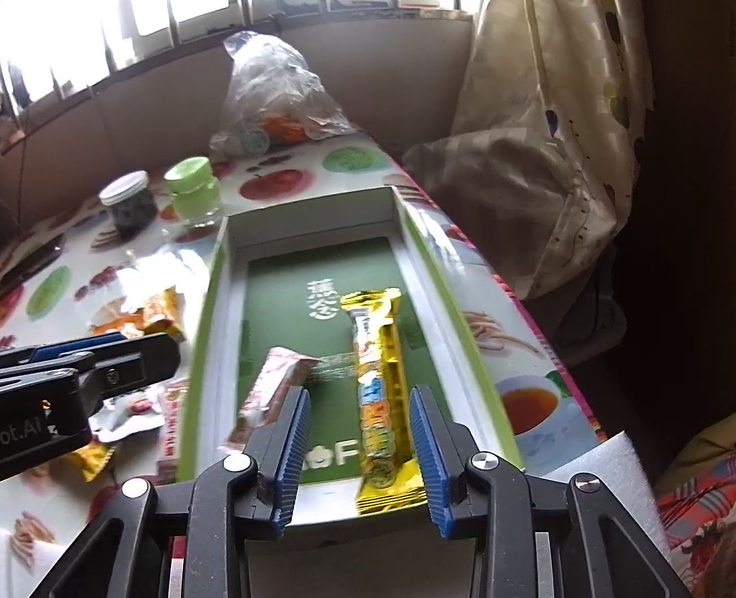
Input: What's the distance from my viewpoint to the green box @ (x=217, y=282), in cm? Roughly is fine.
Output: ~23 centimetres
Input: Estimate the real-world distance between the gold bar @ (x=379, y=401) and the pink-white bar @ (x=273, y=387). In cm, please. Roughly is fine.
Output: ~6 centimetres
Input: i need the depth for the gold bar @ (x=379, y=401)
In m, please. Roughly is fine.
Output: ~0.16 metres
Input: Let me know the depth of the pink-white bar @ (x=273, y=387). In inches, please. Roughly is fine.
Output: ~7 inches
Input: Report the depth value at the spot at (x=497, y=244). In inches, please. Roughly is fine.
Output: ~22 inches
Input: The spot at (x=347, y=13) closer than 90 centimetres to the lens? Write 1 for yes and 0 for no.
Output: 1
